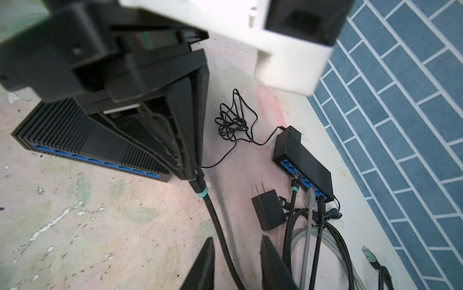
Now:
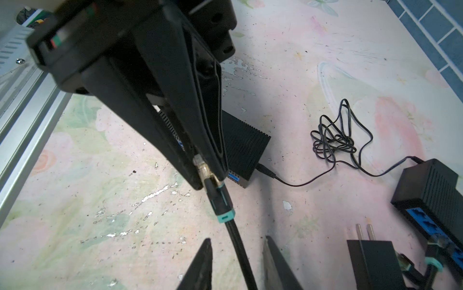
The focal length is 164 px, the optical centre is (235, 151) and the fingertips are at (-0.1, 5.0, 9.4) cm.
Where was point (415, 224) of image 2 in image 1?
[285, 170]
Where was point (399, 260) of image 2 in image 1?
[280, 200]
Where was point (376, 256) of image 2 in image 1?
[268, 202]
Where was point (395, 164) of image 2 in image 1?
[272, 133]
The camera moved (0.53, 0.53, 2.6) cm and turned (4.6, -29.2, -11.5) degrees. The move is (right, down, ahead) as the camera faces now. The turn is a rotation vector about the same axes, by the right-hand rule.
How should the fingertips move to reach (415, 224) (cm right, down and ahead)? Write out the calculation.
In image 1: (285, 170)
Lens distortion: small, but non-square pixels can throw off triangulation
Estimated depth ≈ 18.3 cm
Right of the camera ≈ 20.3 cm
Down from the camera ≈ 7.6 cm
Offset = (right, down, depth) - fingertips = (20.3, 7.6, 18.3) - (-0.1, 5.0, 9.4) = (20.4, 2.6, 8.9) cm
If I closed now, would that point be between the fingertips? no
